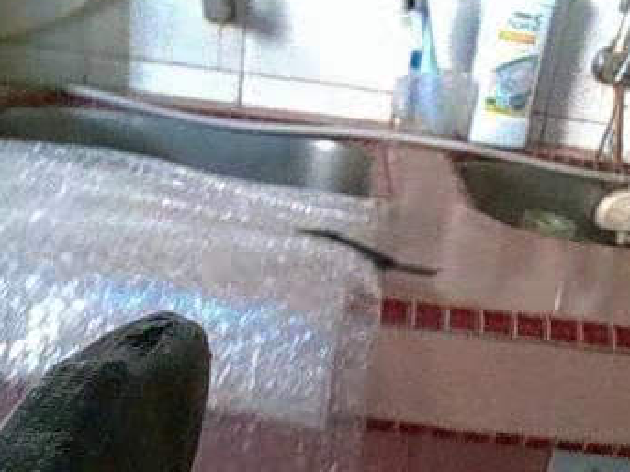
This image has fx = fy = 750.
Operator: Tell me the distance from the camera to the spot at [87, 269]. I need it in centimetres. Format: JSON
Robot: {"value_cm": 40.8}
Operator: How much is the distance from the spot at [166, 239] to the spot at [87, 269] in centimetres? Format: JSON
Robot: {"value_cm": 4.8}
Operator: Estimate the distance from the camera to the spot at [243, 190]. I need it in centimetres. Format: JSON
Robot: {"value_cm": 52.4}
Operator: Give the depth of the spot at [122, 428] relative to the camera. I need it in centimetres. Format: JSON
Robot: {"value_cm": 7.3}
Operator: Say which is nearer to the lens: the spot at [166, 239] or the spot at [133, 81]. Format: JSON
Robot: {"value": "spot at [166, 239]"}
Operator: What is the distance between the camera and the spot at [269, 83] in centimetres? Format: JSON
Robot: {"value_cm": 95.2}
